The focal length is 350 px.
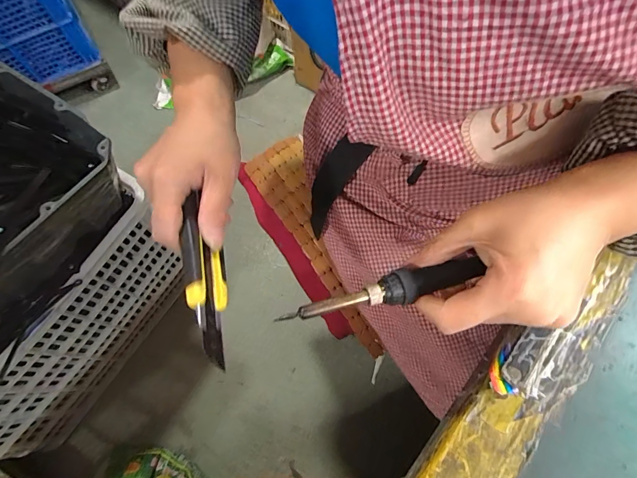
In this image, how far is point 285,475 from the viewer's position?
0.809m

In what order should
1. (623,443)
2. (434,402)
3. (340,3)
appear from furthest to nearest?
(434,402) > (623,443) > (340,3)

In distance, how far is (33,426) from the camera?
2.246 ft

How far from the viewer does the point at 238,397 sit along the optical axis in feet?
2.887

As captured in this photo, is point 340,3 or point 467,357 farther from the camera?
point 467,357

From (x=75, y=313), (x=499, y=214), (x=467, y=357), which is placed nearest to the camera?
(x=499, y=214)

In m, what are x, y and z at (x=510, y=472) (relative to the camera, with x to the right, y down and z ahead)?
(0.122, 0.148, 0.224)

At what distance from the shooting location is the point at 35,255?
51.7 centimetres

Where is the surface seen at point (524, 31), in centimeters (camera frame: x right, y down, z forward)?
(9.4, -9.5, 16.1)

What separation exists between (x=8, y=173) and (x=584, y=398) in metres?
0.763

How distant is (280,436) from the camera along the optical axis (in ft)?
2.727

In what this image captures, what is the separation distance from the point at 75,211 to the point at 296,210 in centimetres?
34.2

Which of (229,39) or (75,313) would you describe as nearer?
(229,39)

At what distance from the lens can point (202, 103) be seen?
0.884 feet

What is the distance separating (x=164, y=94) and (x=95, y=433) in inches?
42.11

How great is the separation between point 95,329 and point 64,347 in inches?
2.40

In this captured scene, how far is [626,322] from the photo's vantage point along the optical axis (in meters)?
0.259

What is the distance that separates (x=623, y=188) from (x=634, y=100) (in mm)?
47

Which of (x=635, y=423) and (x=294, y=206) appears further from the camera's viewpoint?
(x=294, y=206)

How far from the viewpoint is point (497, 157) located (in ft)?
0.826

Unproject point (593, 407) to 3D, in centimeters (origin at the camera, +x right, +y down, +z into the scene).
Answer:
(18.7, 11.4, 23.9)

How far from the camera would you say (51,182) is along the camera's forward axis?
0.563 metres

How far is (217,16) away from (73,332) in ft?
2.097
